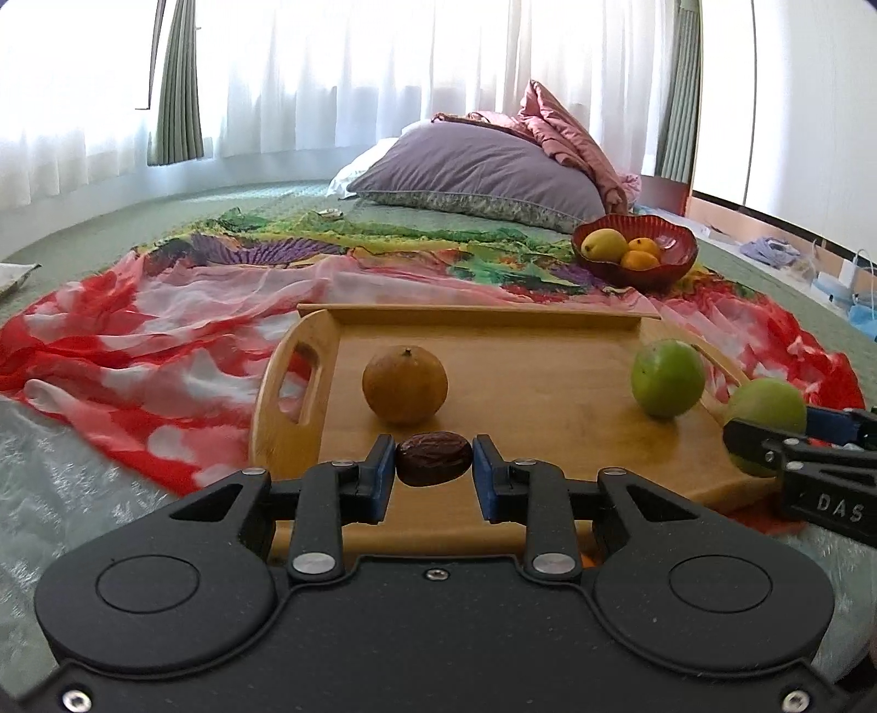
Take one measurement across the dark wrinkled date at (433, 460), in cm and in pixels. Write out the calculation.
Real size ≈ 1.9 cm
Opposite edges: (430, 432), (437, 484)
Size in pixels = √((437 − 430)² + (484 − 432)²) = 52 px
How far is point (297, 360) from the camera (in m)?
0.310
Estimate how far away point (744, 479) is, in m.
0.188
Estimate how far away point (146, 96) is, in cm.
112.7
